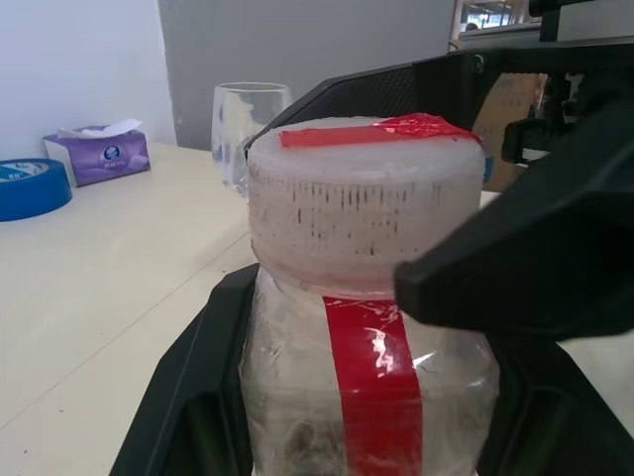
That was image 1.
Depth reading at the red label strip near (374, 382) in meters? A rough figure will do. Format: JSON {"answer_m": 0.06}
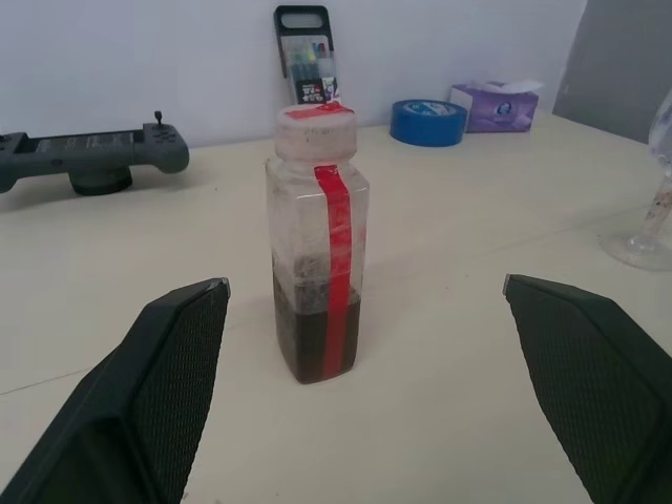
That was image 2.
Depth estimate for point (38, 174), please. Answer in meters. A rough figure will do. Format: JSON {"answer_m": 0.41}
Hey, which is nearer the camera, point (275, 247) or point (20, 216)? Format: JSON {"answer": "point (275, 247)"}
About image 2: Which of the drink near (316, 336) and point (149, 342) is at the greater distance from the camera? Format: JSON {"answer": "drink near (316, 336)"}
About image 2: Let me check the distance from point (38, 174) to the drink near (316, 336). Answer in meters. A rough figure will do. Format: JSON {"answer_m": 0.36}
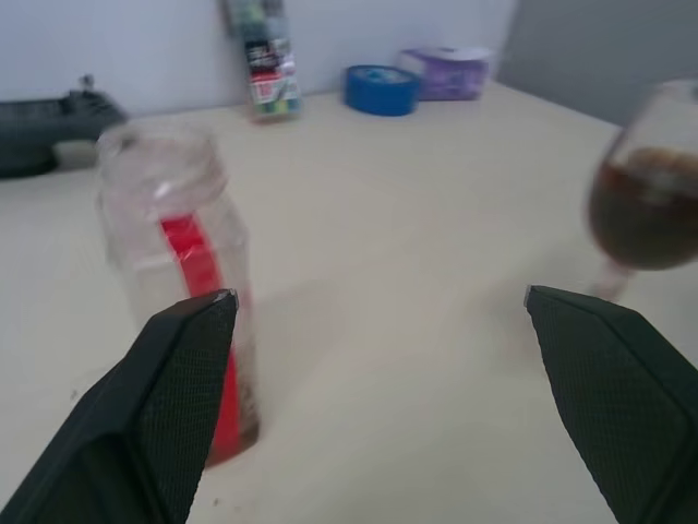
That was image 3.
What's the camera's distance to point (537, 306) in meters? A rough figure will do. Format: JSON {"answer_m": 0.10}
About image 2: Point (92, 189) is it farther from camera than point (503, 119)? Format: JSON {"answer": false}
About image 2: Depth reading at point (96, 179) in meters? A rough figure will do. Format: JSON {"answer_m": 0.45}
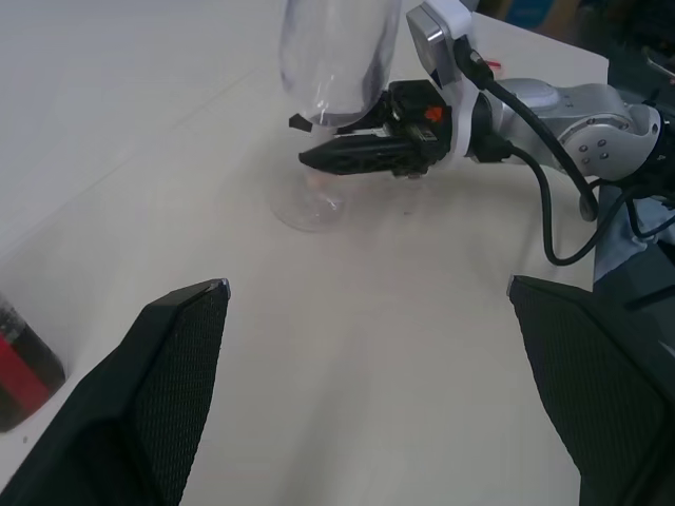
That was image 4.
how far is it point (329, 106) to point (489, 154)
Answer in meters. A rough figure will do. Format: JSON {"answer_m": 0.12}
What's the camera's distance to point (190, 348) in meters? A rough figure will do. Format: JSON {"answer_m": 0.08}
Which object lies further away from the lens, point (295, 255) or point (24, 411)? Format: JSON {"answer": "point (295, 255)"}
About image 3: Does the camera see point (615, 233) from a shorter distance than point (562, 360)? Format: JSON {"answer": false}
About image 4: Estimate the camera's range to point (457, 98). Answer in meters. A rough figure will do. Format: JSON {"answer_m": 0.26}
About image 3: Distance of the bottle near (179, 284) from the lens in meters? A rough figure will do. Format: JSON {"answer_m": 0.15}
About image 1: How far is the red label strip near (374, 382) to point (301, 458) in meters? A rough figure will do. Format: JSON {"answer_m": 0.02}
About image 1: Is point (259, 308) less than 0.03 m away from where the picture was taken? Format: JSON {"answer": false}
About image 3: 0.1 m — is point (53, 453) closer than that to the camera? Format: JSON {"answer": true}
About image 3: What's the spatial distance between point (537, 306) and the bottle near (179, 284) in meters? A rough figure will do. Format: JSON {"answer_m": 0.12}
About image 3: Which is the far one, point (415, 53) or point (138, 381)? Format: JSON {"answer": "point (415, 53)"}
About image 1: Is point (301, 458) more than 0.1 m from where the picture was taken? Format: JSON {"answer": false}
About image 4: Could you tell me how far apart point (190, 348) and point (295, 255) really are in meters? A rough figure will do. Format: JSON {"answer_m": 0.23}
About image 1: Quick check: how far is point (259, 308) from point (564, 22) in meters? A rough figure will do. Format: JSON {"answer_m": 0.11}
